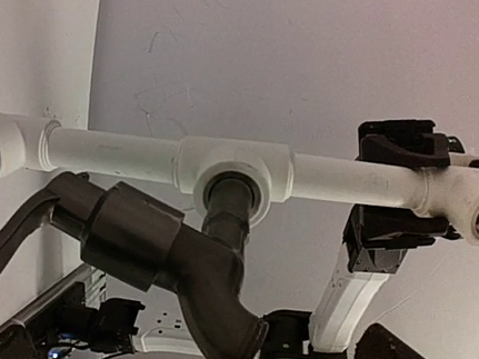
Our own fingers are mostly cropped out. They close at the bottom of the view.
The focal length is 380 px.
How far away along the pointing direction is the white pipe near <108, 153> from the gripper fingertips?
12.8 centimetres

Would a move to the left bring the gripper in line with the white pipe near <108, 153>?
yes

